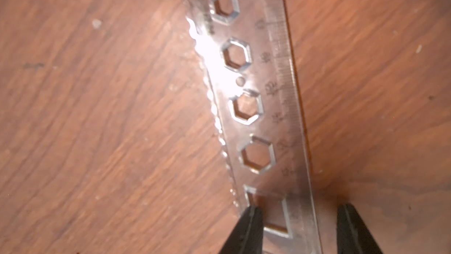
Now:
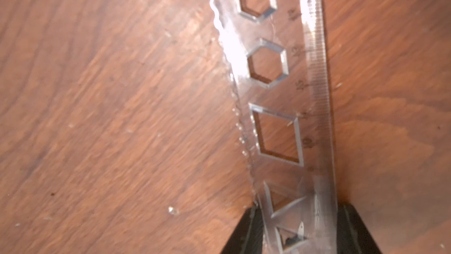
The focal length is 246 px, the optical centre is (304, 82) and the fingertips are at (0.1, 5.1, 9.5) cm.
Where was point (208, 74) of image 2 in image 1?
[211, 160]
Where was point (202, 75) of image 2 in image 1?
[206, 161]
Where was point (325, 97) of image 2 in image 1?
[307, 182]
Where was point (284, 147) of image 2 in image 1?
[274, 221]
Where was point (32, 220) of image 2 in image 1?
out of view
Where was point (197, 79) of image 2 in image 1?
[201, 164]
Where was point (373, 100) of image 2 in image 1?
[350, 184]
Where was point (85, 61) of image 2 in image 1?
[112, 148]
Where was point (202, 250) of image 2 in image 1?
out of view
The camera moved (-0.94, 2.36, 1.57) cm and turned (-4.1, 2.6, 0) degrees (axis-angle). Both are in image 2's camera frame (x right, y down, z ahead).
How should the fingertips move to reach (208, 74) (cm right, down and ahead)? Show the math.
Match in image 1: (211, 160)
Lens distortion: small, but non-square pixels can throw off triangulation
Estimated depth: about 7.8 cm
Right of the camera = (x - centre x) * depth / focal length = (208 - 304) * 7.8 / 246 = -3.0 cm
Down from the camera = (y - centre y) * depth / focal length = (74 - 82) * 7.8 / 246 = -0.3 cm
From the fingertips = (right, down, depth) - fingertips = (-3.0, -0.3, 7.8) - (0.1, 5.1, 9.5) = (-3.1, -5.4, -1.7) cm
Between the fingers? no
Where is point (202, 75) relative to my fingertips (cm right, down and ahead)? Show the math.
Match in image 1: (206, 161)
Lens distortion: small, but non-square pixels can throw off triangulation
Estimated depth: about 7.8 cm
Right of the camera = (x - centre x) * depth / focal length = (202 - 304) * 7.8 / 246 = -3.2 cm
Down from the camera = (y - centre y) * depth / focal length = (75 - 82) * 7.8 / 246 = -0.2 cm
From the fingertips = (right, down, depth) - fingertips = (-3.2, -0.2, 7.8) - (0.1, 5.1, 9.5) = (-3.3, -5.3, -1.7) cm
Between the fingers? no
